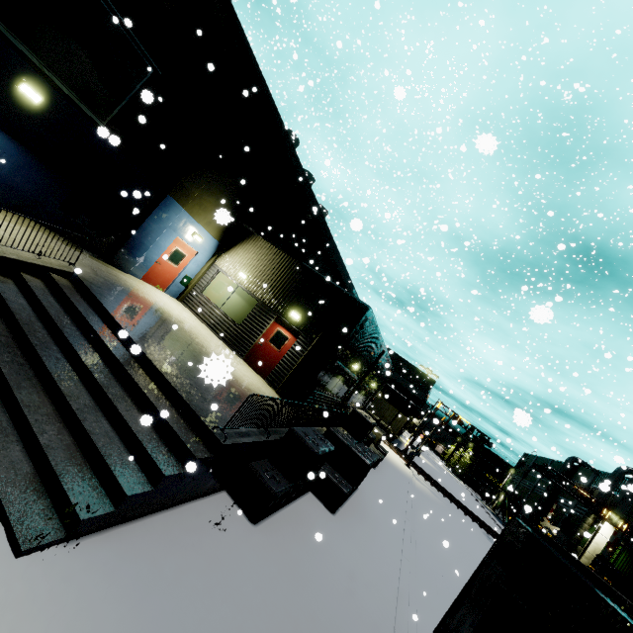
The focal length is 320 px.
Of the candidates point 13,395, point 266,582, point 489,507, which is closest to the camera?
point 13,395

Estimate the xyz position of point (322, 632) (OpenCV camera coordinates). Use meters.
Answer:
(0.11, 5.53, 5.54)

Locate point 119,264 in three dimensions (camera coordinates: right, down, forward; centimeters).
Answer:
(-773, -203, 1240)

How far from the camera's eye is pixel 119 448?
16.6 feet

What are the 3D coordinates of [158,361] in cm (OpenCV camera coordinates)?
(-355, 101, 711)

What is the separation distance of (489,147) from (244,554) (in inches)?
282

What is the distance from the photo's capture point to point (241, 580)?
5.30 m

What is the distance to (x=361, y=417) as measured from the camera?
44.6ft

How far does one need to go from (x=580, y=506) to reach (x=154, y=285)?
5818 cm

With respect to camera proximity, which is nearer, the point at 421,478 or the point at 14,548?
the point at 14,548

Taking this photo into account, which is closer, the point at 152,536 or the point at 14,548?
the point at 14,548

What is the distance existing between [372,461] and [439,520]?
1529 centimetres

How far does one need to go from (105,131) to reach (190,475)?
17.1 ft

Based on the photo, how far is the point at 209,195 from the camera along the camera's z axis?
1392cm

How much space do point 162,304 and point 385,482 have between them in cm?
1650

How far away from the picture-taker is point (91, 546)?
4.08 meters

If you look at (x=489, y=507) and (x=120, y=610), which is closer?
(x=120, y=610)

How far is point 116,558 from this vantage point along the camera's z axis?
4.17 metres

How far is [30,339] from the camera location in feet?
19.5

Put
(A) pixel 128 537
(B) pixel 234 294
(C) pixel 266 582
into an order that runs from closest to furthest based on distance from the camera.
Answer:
(A) pixel 128 537 → (C) pixel 266 582 → (B) pixel 234 294

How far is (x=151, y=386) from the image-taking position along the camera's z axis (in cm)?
647

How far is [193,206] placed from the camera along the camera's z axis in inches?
537

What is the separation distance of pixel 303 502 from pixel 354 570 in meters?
2.11
